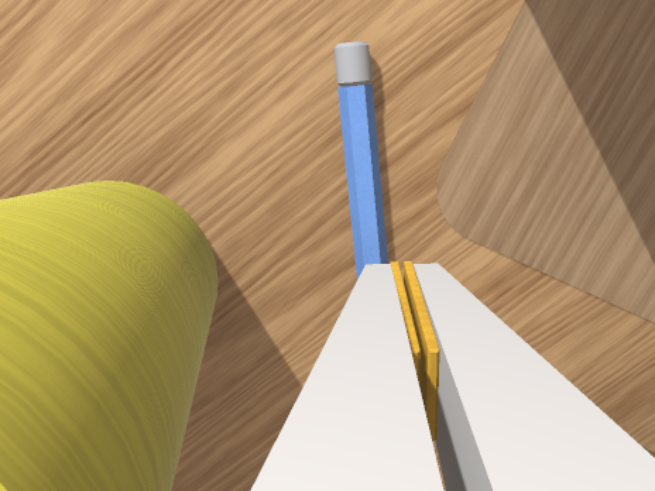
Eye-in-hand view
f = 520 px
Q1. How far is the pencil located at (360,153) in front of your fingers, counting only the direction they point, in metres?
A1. Around 0.037 m to go.

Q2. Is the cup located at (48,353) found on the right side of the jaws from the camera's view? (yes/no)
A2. No

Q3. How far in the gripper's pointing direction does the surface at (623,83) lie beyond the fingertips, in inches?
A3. Estimated 1.8 in.

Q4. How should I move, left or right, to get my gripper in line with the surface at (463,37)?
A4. right

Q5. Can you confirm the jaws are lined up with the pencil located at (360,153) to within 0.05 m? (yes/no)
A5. Yes

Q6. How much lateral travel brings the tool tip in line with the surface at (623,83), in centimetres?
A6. 6.3 cm to the right, roughly.

